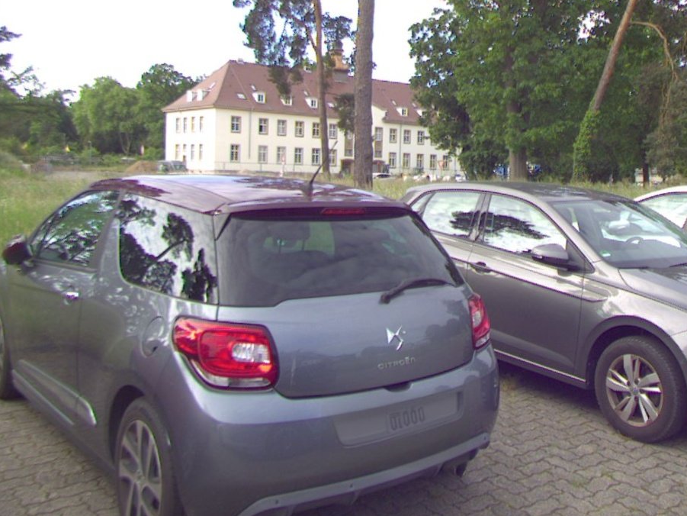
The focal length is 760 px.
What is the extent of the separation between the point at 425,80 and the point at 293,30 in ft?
78.2

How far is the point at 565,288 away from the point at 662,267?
0.63 meters

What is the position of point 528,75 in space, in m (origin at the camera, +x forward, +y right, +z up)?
(40.94, 10.41, 9.84)

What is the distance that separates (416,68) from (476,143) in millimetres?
9990

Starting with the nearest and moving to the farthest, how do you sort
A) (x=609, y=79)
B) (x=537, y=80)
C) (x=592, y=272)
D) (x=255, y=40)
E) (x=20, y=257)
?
(x=20, y=257)
(x=592, y=272)
(x=609, y=79)
(x=537, y=80)
(x=255, y=40)

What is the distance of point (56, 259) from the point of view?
435cm

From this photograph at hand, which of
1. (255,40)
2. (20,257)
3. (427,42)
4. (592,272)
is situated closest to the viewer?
(20,257)

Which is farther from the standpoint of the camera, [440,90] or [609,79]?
[440,90]

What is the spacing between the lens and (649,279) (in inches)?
177

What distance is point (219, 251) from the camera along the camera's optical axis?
307 cm

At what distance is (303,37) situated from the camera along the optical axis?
54409 millimetres

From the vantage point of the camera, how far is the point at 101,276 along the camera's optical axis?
367 cm

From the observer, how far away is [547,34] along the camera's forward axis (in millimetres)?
40069

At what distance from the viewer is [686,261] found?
4.93m

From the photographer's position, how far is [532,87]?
42.8m

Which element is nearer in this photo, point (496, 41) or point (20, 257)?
point (20, 257)

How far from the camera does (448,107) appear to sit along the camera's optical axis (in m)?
68.9

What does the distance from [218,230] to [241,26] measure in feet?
166

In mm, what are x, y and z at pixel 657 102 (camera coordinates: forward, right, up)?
(38751, 16998, 8007)

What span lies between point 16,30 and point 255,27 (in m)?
15.4

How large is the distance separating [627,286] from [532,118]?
3945 centimetres

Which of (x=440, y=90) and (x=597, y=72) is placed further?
(x=440, y=90)

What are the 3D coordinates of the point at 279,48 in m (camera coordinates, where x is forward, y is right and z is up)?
(52.81, -4.40, 14.13)
